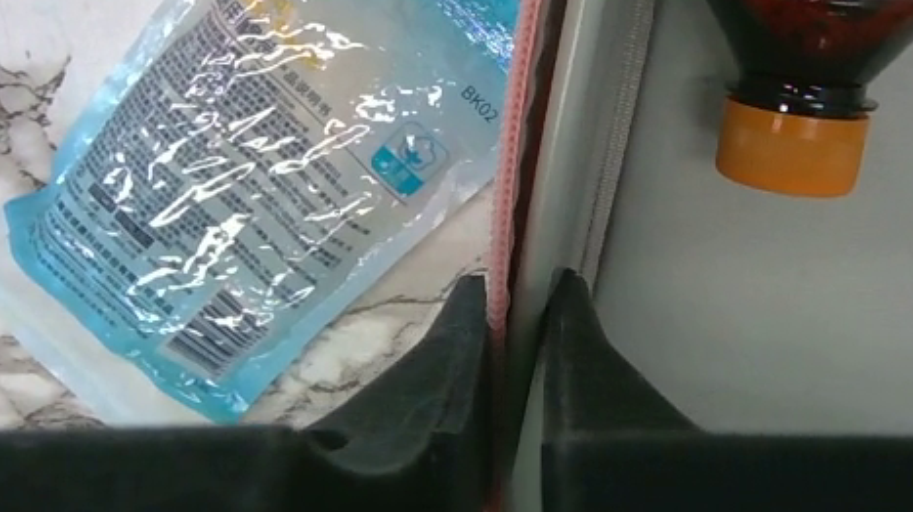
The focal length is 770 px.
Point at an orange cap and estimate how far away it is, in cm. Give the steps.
Position in the image: (775, 151)
Endpoints: (720, 142), (860, 161)
Apparent size = sqrt((860 - 720)^2 + (161 - 142)^2) = 141 px
Physical size ≈ 2.8 cm
Depth = focal length * physical size / apparent size = 770 * 2.8 / 141 = 15.3 cm
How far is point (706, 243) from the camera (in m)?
0.192
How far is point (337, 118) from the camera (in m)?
0.194
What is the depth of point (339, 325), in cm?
22.0
